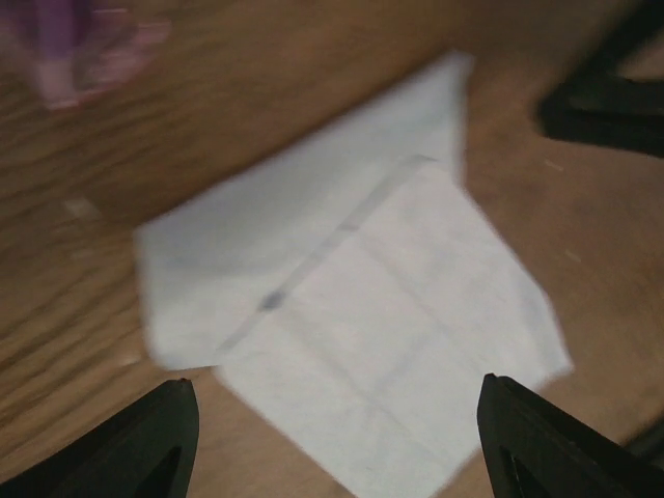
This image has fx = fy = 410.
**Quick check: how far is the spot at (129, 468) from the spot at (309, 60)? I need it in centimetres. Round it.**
Approximately 15cm.

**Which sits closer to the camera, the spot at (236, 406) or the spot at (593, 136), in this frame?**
The spot at (593, 136).

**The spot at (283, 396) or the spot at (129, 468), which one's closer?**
The spot at (129, 468).

